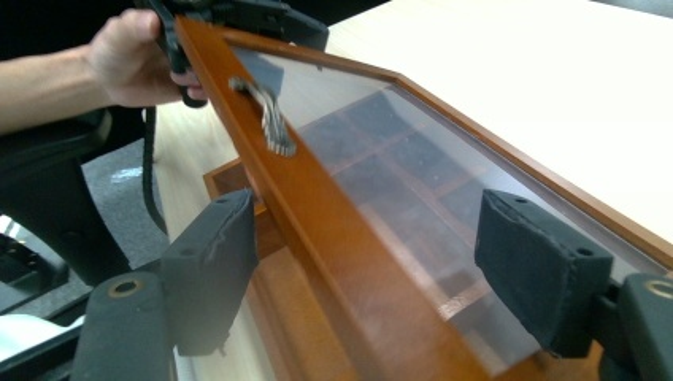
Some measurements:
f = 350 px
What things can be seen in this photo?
Wooden box with clear lid, hand, gripper fingers, table, chair

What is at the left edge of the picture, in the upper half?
A person's arm

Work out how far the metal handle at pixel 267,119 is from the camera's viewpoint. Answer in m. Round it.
Roughly 0.13 m from the viewpoint.

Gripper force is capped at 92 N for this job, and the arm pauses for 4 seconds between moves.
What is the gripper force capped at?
The gripper force is capped at 92 N.

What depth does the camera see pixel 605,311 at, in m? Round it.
The camera is 0.07 m from pixel 605,311.

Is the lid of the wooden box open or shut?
The lid is open.

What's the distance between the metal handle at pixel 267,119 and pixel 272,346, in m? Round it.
They're about 0.13 m apart.

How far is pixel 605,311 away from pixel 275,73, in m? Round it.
roughly 0.21 m

